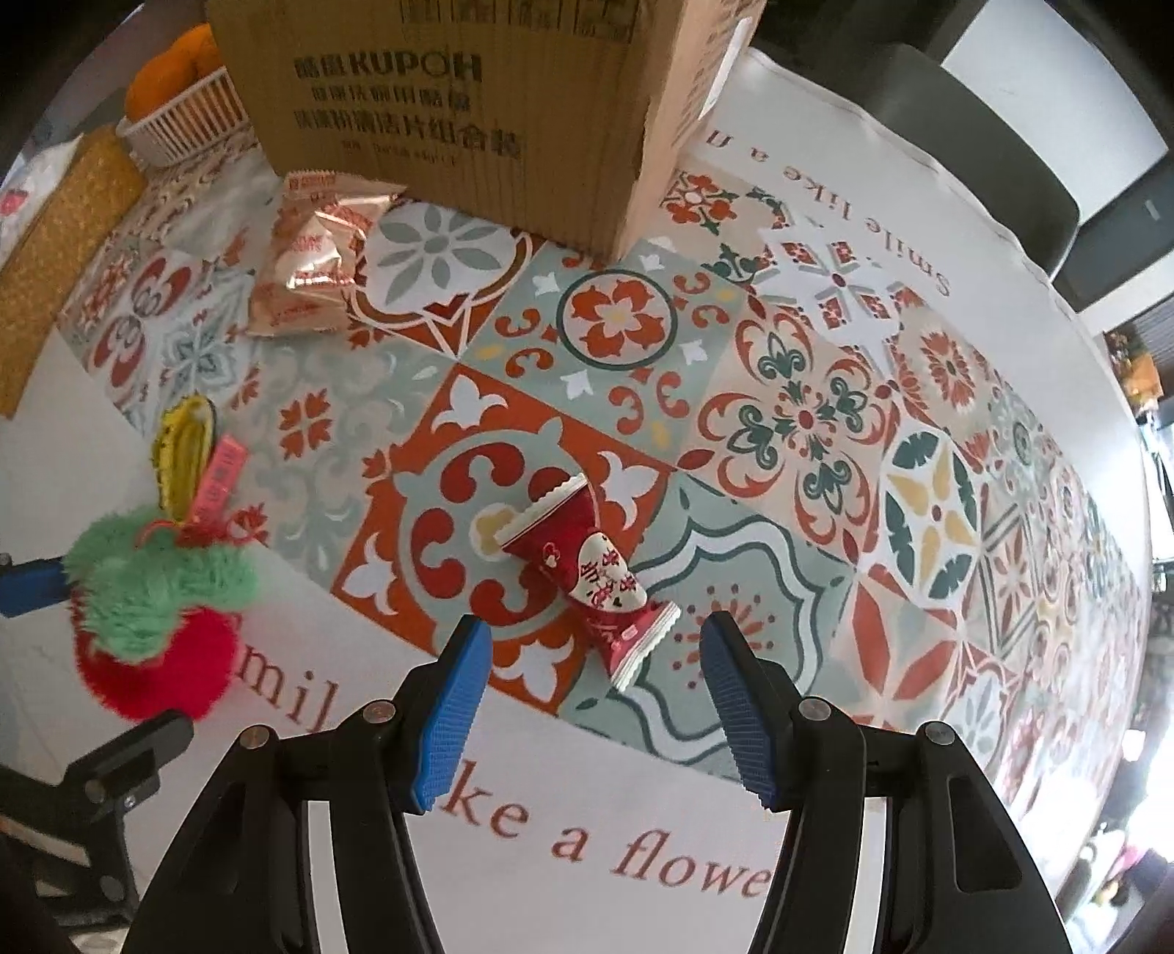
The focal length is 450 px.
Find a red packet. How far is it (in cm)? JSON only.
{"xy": [556, 534], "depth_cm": 13.9}
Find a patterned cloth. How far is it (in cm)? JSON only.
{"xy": [800, 455], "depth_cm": 17.3}
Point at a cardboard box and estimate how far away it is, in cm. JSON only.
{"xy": [548, 117], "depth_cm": 10.8}
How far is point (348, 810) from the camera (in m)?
0.049
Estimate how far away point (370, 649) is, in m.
0.140
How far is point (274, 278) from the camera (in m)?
0.135
